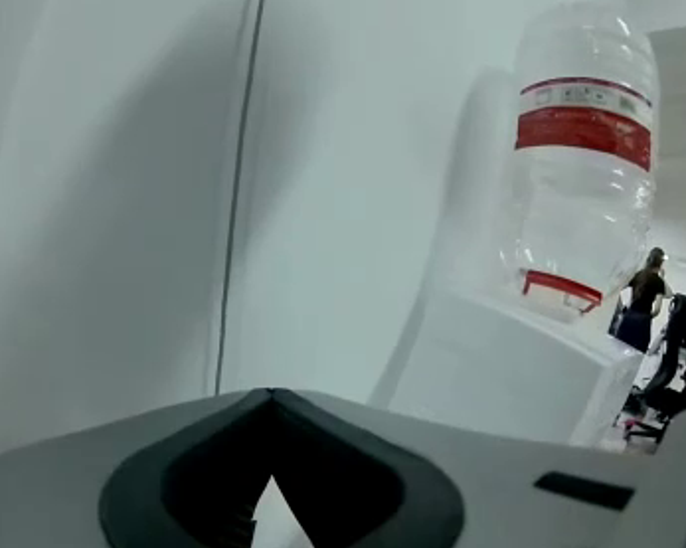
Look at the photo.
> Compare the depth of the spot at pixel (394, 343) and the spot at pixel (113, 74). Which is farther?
The spot at pixel (394, 343)
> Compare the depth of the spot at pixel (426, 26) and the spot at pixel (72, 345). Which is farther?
The spot at pixel (426, 26)
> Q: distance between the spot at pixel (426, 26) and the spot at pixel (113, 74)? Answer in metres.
0.445 m
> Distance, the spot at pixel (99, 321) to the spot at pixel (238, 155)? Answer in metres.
0.259 m
